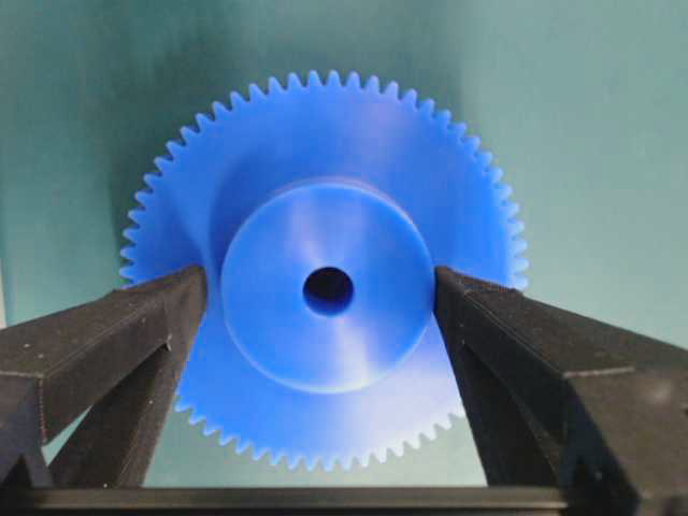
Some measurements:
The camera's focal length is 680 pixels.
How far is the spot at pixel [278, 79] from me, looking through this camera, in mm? 190 mm
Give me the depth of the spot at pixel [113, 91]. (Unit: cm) 18.6 cm
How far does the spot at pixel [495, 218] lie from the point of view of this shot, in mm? 164 mm
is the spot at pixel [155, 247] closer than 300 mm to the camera yes
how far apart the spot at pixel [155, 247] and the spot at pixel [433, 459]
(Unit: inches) 4.0 in
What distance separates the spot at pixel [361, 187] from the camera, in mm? 151 mm
